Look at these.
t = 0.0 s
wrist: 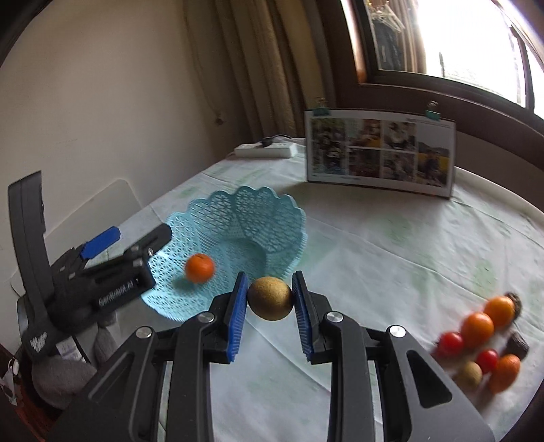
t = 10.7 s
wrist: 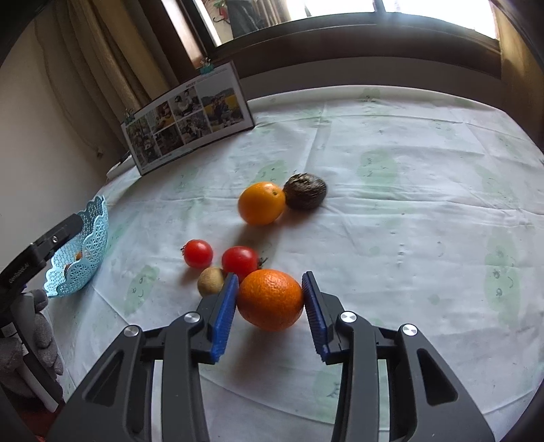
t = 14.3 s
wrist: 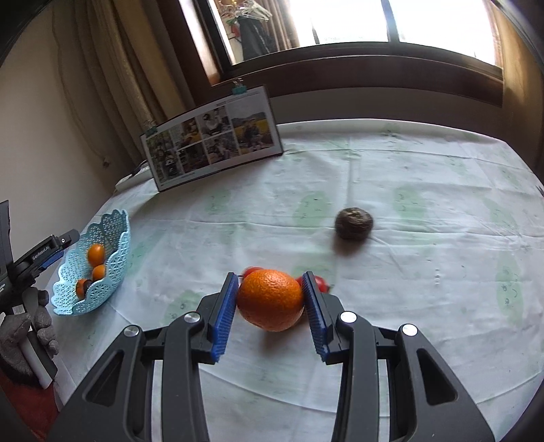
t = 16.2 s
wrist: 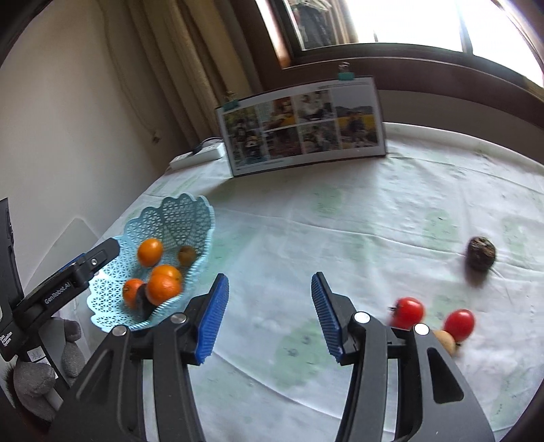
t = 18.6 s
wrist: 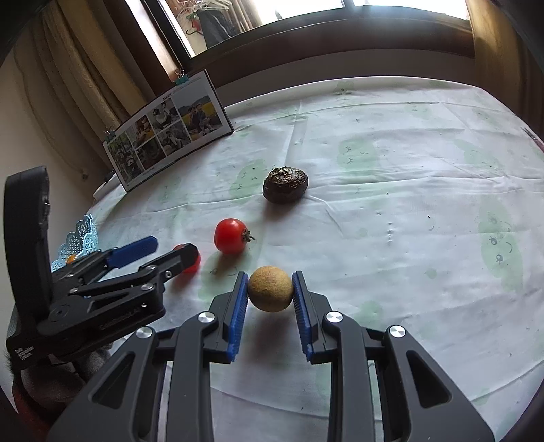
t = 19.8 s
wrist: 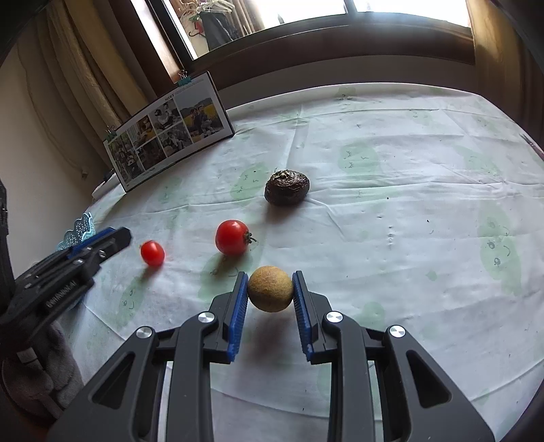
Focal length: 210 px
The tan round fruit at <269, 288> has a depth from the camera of 10.7 cm.
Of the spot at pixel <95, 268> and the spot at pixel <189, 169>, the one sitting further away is the spot at pixel <189, 169>.
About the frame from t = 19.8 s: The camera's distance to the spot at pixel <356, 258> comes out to 13.2 cm.
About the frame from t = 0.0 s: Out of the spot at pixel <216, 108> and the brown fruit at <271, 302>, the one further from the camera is the spot at pixel <216, 108>.
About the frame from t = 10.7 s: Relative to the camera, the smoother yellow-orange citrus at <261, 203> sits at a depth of 16.8 cm.
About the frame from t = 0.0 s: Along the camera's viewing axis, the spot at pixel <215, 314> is 7.8 cm out.
